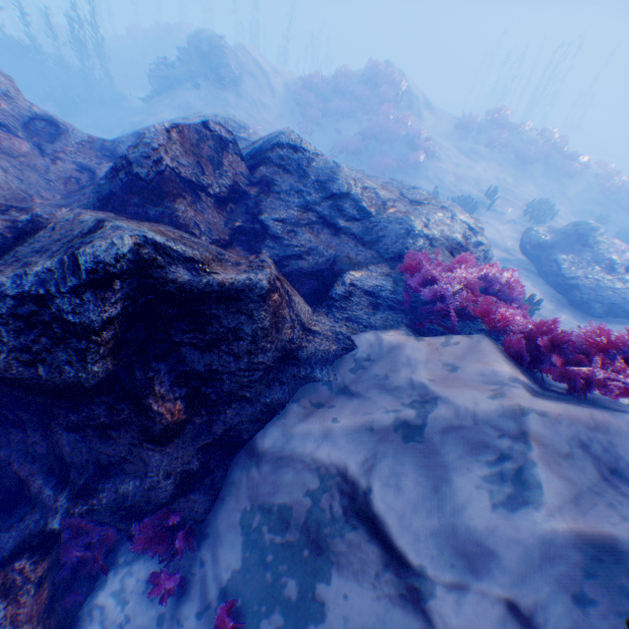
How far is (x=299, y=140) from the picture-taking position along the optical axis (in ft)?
18.4

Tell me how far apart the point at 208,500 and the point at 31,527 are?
169cm

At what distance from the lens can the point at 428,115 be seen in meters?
20.2

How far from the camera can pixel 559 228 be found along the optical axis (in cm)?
1147

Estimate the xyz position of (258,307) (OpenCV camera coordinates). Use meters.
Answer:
(-0.61, -0.08, 3.47)

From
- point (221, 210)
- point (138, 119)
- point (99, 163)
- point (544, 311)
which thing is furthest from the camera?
point (138, 119)

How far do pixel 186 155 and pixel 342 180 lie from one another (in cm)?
264

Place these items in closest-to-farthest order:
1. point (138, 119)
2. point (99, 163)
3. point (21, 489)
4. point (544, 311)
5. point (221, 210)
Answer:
point (21, 489) → point (221, 210) → point (99, 163) → point (544, 311) → point (138, 119)

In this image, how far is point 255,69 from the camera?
734 inches

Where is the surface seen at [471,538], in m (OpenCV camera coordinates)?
(1.25, 1.78, 2.51)

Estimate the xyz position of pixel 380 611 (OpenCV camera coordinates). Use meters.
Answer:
(0.57, 2.53, 2.68)

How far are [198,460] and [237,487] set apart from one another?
59 cm

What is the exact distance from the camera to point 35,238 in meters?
3.14

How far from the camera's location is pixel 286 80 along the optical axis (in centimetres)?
1906

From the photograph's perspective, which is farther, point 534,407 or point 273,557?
point 273,557

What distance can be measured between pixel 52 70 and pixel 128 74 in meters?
8.65

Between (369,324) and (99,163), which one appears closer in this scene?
(369,324)

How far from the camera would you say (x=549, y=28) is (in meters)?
72.0

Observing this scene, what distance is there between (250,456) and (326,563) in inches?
55.8

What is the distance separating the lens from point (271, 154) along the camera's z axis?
5.48 metres

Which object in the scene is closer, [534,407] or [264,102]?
[534,407]

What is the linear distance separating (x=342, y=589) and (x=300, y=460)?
1.17 meters

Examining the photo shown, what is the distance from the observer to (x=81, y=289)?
2.51m
